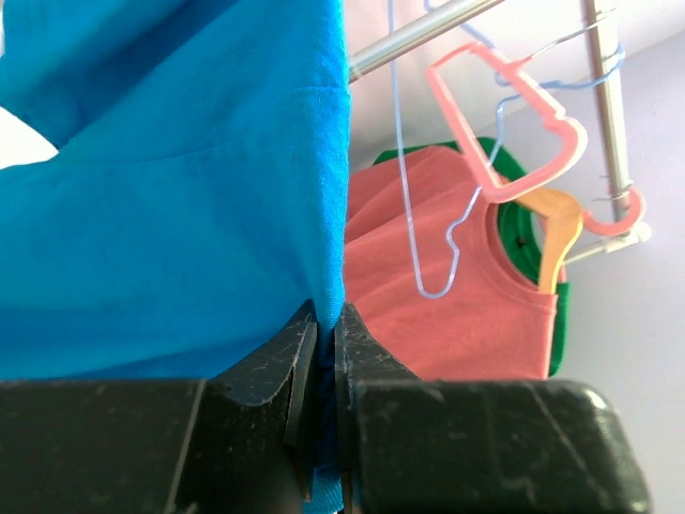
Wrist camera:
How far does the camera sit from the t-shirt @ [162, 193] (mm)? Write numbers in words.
one hundred seventy-three millimetres
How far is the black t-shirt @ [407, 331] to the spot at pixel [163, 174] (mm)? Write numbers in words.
black t-shirt not found
